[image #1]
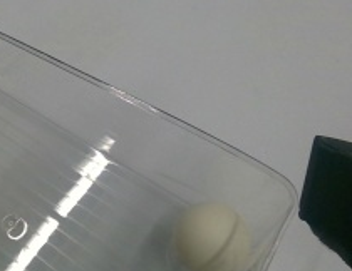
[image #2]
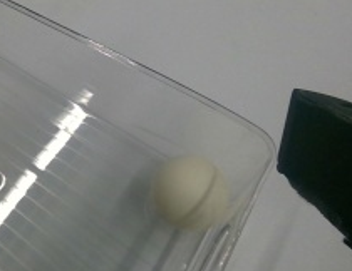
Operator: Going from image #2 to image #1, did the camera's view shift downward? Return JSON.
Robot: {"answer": "no"}
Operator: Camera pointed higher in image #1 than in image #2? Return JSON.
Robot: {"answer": "yes"}
